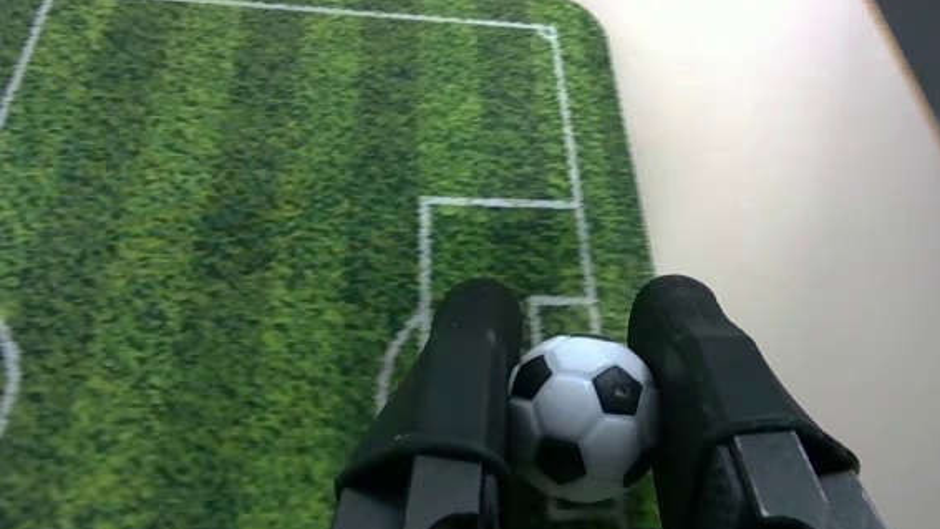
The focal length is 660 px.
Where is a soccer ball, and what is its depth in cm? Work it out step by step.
Position in the image: (582, 407)
Edge pixels: (581, 503), (586, 337)
Size in pixels = √((586 − 581)² + (503 − 337)²) = 166 px
Actual size ≈ 2.1 cm
Distance from the camera = focal length × actual size ÷ size in pixels = 660 × 2.1 ÷ 166 = 8.3 cm
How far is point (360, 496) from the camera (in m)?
0.060
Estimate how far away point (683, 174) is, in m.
0.134
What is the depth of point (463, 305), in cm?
8.8
